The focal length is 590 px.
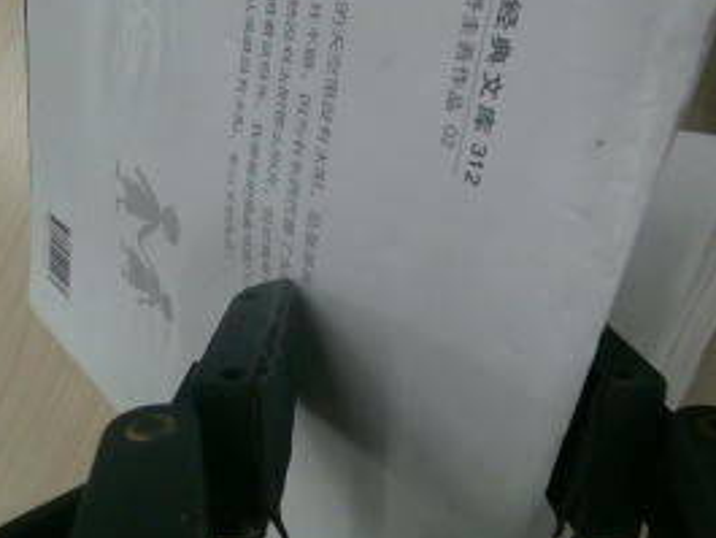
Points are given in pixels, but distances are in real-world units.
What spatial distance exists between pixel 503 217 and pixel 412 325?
0.85 inches

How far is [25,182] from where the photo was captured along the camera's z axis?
0.304 m

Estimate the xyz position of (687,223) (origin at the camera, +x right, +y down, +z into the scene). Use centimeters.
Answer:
(9.5, -1.3, 17.2)

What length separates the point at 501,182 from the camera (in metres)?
0.077

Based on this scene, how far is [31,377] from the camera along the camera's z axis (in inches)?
10.26

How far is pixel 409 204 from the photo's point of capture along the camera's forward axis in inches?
3.40

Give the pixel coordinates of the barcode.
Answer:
(58, 255)

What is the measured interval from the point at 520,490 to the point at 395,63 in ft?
0.206

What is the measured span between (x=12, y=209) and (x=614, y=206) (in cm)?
31.5

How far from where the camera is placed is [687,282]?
175 millimetres

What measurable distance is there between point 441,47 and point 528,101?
0.050ft

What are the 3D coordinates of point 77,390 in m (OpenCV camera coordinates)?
(-0.122, 0.053, 0.250)

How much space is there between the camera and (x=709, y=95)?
210 mm

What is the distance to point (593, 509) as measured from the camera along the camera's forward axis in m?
0.075

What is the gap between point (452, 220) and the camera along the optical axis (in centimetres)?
8.2

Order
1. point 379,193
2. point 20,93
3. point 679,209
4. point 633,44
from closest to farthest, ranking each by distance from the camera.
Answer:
1. point 633,44
2. point 379,193
3. point 679,209
4. point 20,93

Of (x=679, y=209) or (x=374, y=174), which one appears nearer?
(x=374, y=174)

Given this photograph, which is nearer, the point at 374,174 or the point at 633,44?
the point at 633,44
